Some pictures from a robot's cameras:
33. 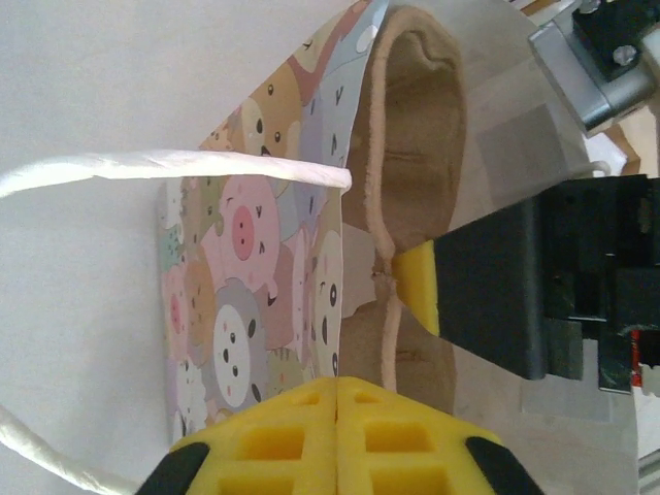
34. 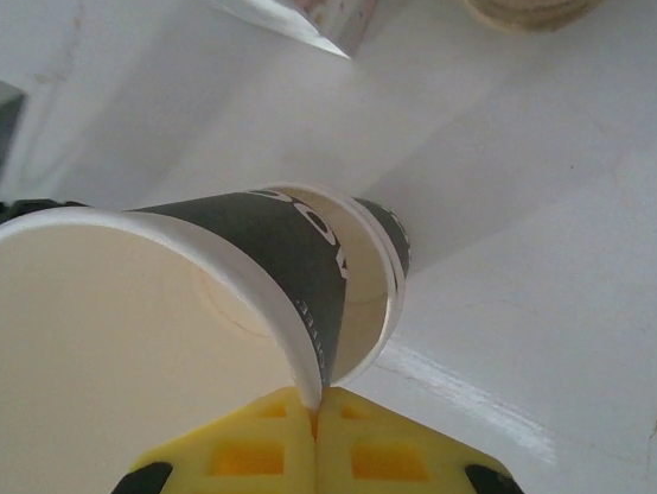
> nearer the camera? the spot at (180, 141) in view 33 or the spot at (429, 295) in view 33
The spot at (429, 295) in view 33.
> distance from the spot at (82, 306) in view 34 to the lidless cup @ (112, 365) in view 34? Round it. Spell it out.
Two centimetres.
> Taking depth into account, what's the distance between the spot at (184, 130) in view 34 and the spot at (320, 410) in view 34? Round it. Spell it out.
Thirty centimetres.
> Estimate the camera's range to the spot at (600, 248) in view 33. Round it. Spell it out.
Eleven centimetres.
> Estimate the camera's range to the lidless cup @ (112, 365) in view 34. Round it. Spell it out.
Thirteen centimetres.
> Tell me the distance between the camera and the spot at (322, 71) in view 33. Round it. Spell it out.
Thirteen centimetres.
